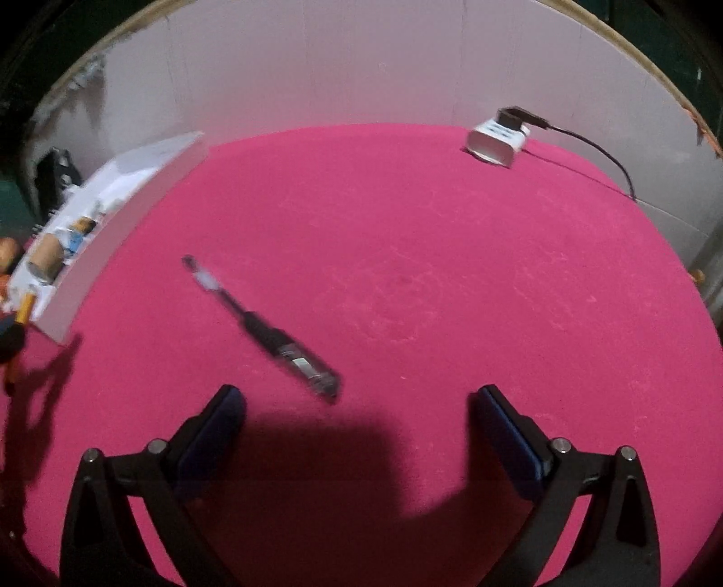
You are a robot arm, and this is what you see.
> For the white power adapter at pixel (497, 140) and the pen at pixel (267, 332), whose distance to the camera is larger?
The white power adapter
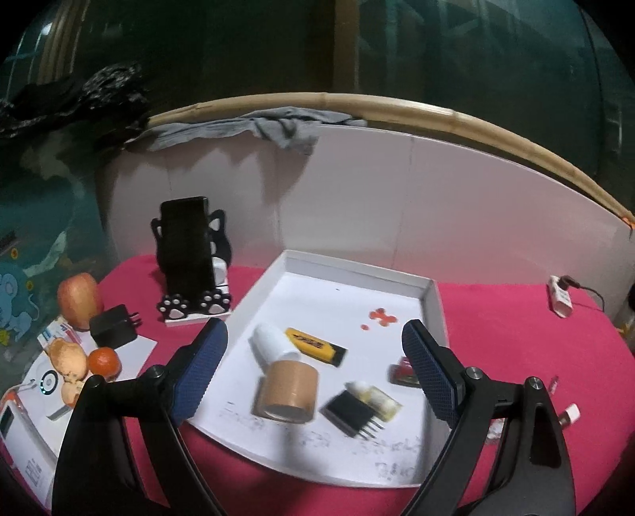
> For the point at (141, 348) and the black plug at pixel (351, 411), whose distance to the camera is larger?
The point at (141, 348)
